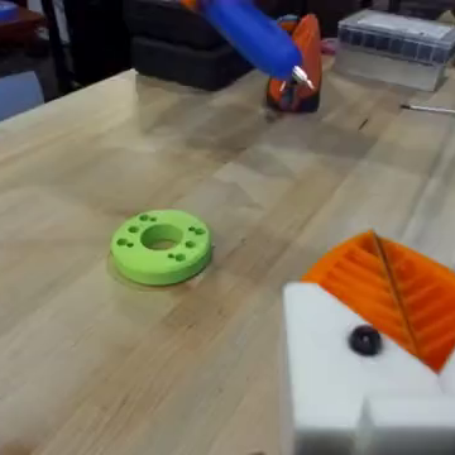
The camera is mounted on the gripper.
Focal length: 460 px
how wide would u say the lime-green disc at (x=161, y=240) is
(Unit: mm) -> 86 mm
